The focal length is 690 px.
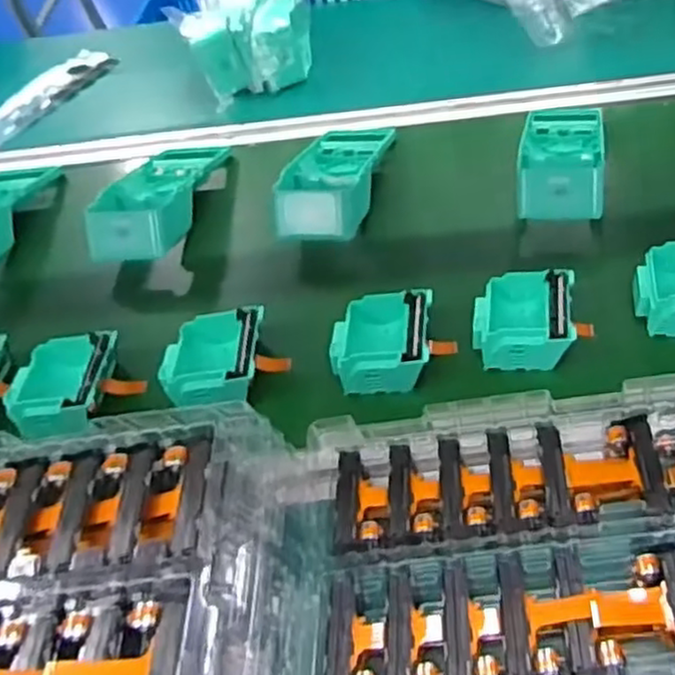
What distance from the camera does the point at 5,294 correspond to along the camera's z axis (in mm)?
752

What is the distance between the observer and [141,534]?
0.414 meters

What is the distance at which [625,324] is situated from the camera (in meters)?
0.538

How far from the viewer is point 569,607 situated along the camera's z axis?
1.238ft

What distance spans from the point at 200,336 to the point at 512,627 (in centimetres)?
33.8

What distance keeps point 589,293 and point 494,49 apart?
1.612 ft

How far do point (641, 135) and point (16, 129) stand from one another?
777 mm

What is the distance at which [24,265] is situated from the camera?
0.774 m

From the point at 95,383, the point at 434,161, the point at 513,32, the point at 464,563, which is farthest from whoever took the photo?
the point at 513,32

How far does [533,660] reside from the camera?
37.0 cm

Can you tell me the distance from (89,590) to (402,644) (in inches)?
6.42

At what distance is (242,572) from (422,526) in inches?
4.21

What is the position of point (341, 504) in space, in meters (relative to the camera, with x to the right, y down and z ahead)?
(0.009, 0.104, 0.457)

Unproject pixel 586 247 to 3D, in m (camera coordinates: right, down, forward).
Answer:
(0.236, -0.085, 0.612)

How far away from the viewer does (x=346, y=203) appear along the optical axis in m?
0.652

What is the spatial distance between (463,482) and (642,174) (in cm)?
42.7

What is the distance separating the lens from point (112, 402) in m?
0.628

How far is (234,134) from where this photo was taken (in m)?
0.836

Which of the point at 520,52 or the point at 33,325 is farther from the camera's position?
the point at 520,52

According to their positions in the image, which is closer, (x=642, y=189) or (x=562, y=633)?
(x=562, y=633)

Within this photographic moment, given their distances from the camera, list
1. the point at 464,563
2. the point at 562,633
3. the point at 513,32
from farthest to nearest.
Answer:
the point at 513,32 → the point at 464,563 → the point at 562,633

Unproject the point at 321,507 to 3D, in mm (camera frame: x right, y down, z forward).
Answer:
(-4, 108, 472)

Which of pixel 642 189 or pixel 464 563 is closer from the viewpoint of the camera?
pixel 464 563
